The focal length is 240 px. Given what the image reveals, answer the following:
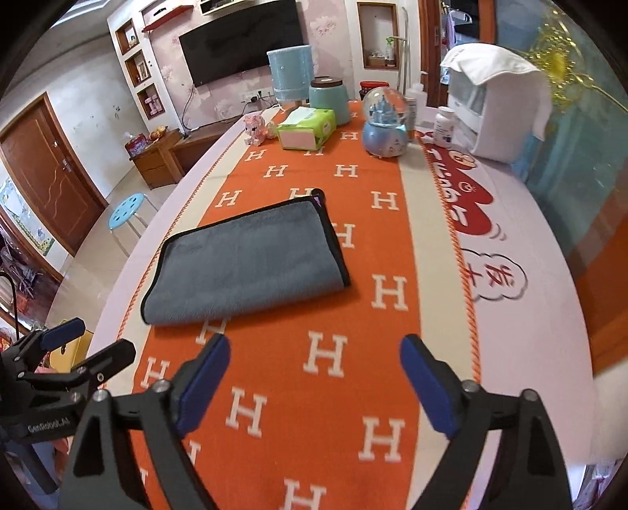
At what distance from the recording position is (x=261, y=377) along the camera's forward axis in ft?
0.80

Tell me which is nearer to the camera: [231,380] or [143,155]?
[231,380]

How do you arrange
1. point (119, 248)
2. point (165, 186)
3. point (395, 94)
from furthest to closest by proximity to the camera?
point (165, 186)
point (119, 248)
point (395, 94)

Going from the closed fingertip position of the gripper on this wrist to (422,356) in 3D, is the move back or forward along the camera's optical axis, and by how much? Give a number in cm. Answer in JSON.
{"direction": "back", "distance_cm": 4.0}

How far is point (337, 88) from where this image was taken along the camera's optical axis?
489 mm

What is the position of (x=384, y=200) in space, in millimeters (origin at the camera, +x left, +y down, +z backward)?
(-117, -117, -382)

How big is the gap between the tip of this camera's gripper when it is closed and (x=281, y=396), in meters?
0.15

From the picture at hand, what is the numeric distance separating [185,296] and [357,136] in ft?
1.72

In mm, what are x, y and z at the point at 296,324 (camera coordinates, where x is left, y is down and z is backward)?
(22, 64, -278)

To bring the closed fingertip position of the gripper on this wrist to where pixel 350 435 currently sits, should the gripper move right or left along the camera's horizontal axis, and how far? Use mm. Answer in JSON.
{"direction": "right", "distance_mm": 35}

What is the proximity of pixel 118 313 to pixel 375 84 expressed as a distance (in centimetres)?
182.5

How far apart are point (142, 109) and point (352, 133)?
8.695ft

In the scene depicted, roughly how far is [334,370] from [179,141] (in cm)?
257.0

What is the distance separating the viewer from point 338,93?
50.1cm

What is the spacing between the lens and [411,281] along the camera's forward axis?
290 mm

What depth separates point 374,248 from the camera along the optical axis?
12.87 inches

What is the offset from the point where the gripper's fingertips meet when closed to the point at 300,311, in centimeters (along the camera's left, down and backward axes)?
(1.9, 1.4, -15.7)

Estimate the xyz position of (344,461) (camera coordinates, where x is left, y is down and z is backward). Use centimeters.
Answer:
(-2.9, 19.1, -18.2)

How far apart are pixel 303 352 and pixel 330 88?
0.60 metres

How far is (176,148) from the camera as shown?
6.078 ft

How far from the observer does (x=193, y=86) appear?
1.59m

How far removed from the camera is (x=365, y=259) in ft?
1.04

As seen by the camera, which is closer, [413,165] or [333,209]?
[333,209]

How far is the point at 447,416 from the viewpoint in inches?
2.38

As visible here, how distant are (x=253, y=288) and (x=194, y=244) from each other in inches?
6.50

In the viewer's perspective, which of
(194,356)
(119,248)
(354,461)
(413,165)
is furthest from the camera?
(119,248)
